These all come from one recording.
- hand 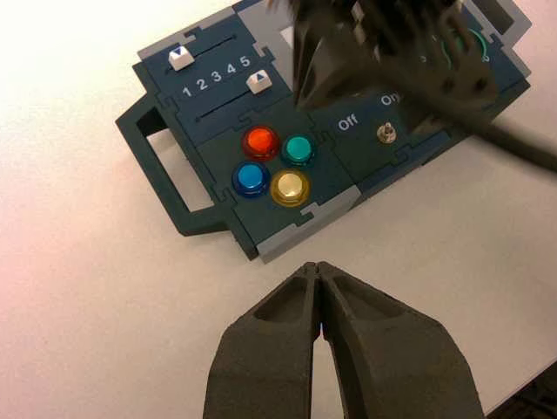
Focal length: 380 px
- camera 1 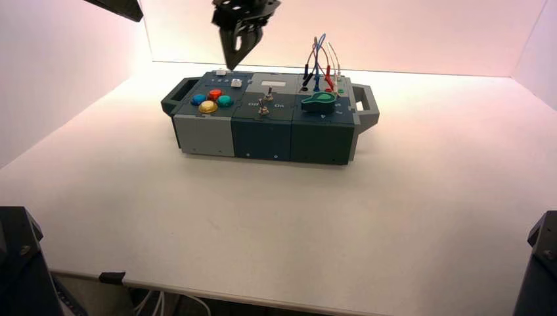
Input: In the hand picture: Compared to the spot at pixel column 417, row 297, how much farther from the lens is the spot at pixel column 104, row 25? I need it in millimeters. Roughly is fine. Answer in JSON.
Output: {"estimate_mm": 68}
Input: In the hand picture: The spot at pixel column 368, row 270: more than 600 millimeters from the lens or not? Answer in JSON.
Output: {"estimate": false}
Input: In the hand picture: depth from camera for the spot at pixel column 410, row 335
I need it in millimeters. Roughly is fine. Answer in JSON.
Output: {"estimate_mm": 81}
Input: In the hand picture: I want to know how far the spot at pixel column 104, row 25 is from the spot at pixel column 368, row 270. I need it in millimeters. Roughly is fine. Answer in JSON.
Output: {"estimate_mm": 420}
